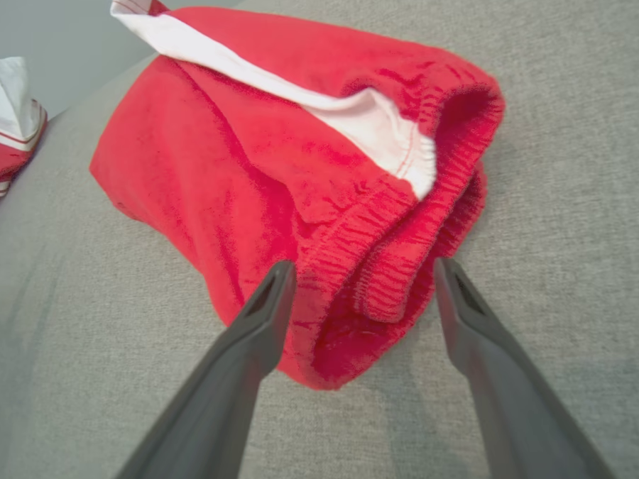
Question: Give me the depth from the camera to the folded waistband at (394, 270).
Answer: about 11.2 cm

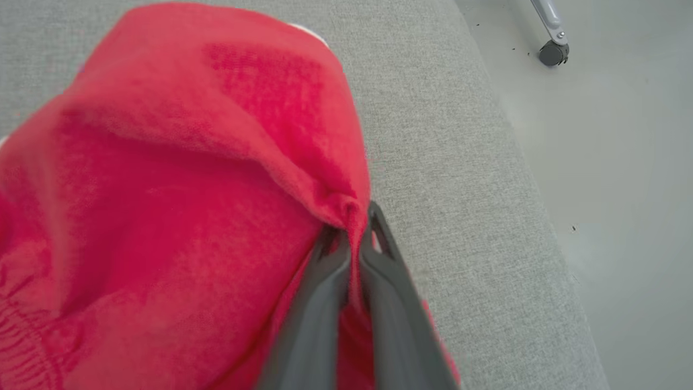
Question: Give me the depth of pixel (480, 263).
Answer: about 18.5 cm

